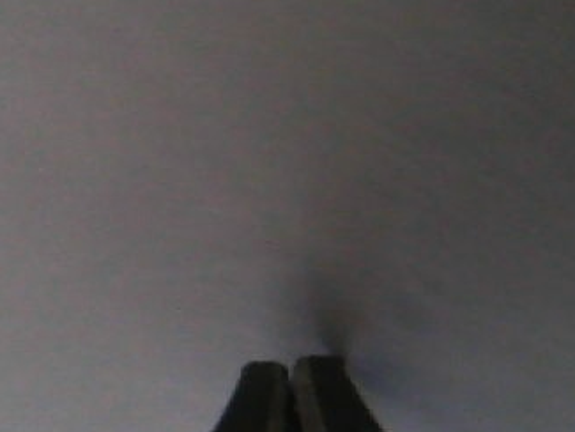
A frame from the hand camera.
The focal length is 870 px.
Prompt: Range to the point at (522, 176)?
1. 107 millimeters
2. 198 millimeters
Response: 1

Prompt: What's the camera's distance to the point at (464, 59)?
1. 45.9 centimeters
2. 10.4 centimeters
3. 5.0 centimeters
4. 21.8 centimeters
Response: 2

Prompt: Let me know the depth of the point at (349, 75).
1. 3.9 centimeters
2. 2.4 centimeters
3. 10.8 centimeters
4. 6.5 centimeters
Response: 3

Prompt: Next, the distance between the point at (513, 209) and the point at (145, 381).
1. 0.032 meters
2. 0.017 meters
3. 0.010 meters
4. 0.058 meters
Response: 4

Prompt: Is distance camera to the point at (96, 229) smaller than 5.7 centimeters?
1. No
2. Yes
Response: 1

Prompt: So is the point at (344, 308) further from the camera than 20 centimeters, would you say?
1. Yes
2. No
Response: 2

